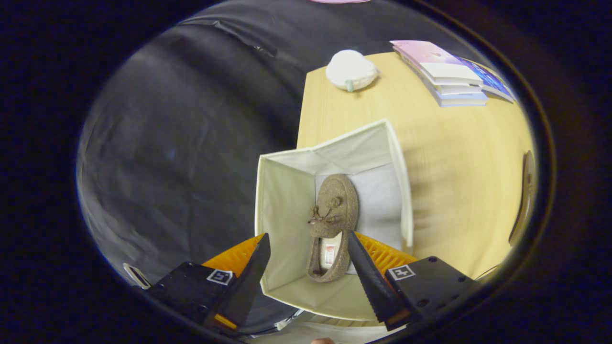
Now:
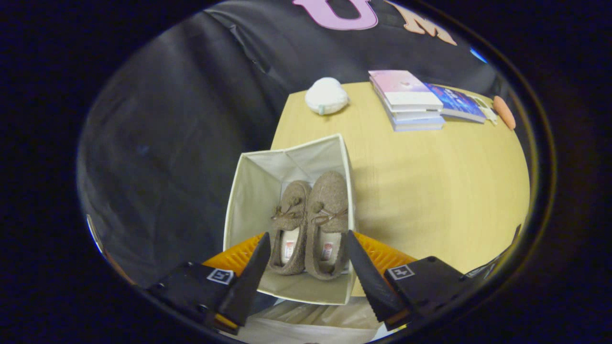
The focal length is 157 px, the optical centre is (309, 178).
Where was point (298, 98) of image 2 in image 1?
[318, 76]
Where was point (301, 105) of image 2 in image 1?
[324, 83]
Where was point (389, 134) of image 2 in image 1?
[435, 109]
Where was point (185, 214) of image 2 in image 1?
[218, 223]
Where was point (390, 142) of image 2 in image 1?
[437, 120]
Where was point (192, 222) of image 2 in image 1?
[227, 229]
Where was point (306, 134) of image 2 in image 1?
[338, 115]
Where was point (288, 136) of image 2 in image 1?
[315, 119]
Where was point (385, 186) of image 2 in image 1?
[439, 174]
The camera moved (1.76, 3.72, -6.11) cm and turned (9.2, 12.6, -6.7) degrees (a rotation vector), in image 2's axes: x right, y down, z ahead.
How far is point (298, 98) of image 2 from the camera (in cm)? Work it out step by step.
In image 1: (318, 76)
Lens distortion: too large to triangulate
Depth ~ 61.6 cm
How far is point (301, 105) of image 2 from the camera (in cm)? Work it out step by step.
In image 1: (324, 83)
Lens distortion: too large to triangulate
Depth ~ 57.9 cm
